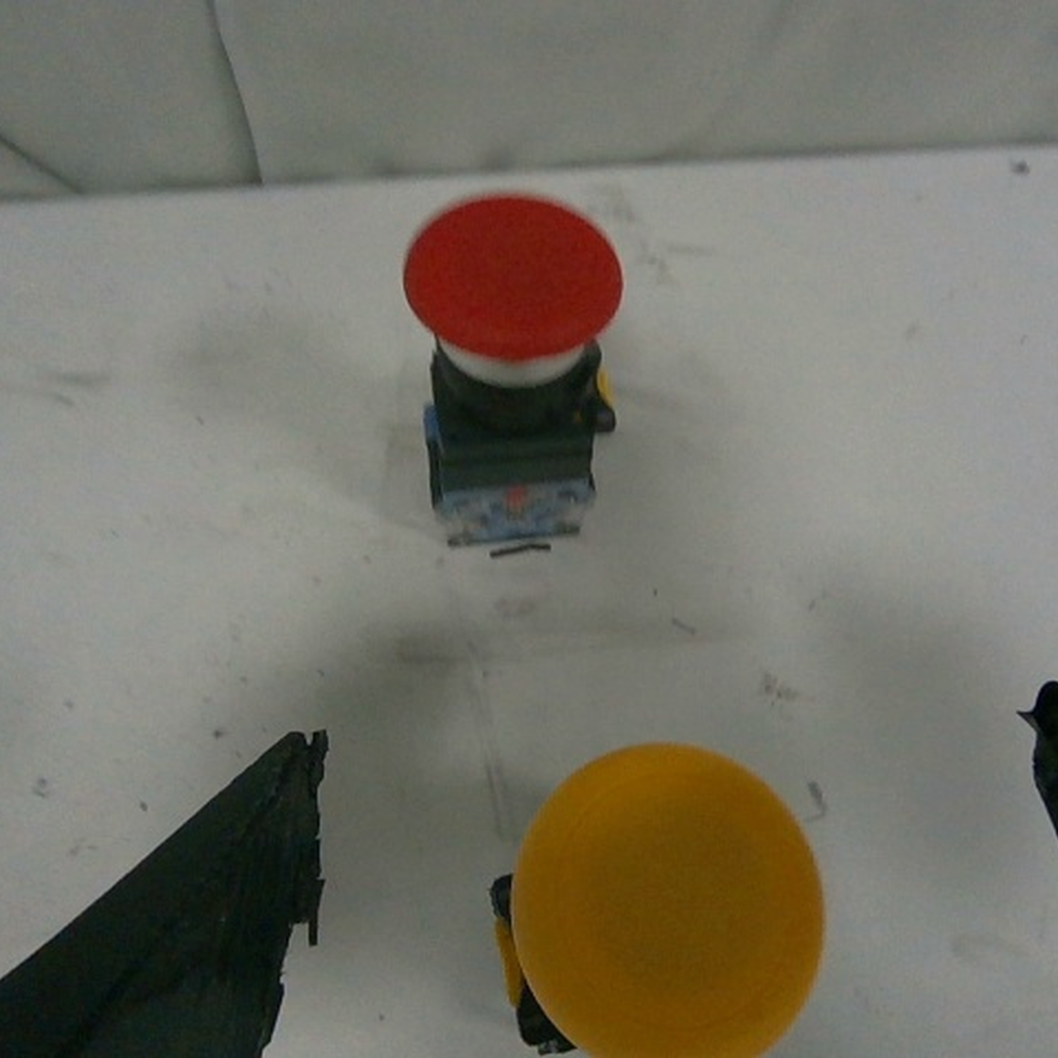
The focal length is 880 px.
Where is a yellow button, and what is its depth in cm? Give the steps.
Location: (666, 882)
Opposite edges: (514, 901), (821, 901)
Apparent size = 821 - 514 = 307 px
Real size ≈ 3.7 cm
Distance = focal length × real size / apparent size = 880 × 3.7 / 307 = 10.6 cm
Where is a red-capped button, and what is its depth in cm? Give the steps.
Location: (514, 281)
Opposite edges: (408, 251), (618, 304)
Apparent size = √((618 - 408)² + (304 - 251)²) = 217 px
Real size ≈ 3.8 cm
Distance = focal length × real size / apparent size = 880 × 3.8 / 217 = 15.4 cm
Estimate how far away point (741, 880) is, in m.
0.105
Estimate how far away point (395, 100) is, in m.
0.237
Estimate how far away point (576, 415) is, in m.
0.182
